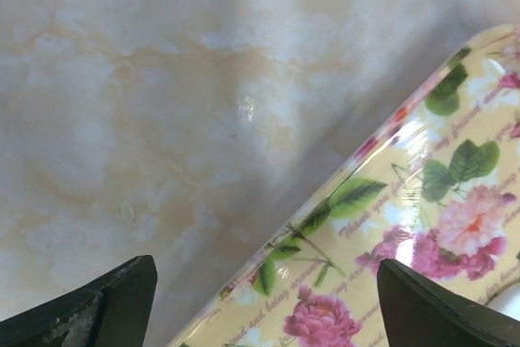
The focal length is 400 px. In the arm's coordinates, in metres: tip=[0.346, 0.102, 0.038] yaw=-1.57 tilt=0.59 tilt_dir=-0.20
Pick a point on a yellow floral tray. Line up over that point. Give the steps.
Yellow floral tray: at (452, 198)
Going straight down, the gripper lands at: (260, 261)
Offset right in the image: about 0.085 m
Offset up in the image: about 0.020 m
Image right, in the arm's axes = (cos(yaw), sin(yaw)) = (cos(-1.57), sin(-1.57)) = (0.001, -1.000)
Image up, in the arm's axes = (-sin(yaw), cos(yaw)) = (1.000, 0.001)
Move = offset right * image right + offset up * image up = 0.085 * (0.001, -1.000) + 0.020 * (1.000, 0.001) = (0.020, -0.085) m
Goal = tip + move = (0.346, 0.102) + (0.020, -0.085) = (0.366, 0.017) m
Length of the move = sqrt(0.020^2 + (-0.085)^2) = 0.087 m
Lined up already (within 0.02 m)? 0.087 >= 0.02, so no
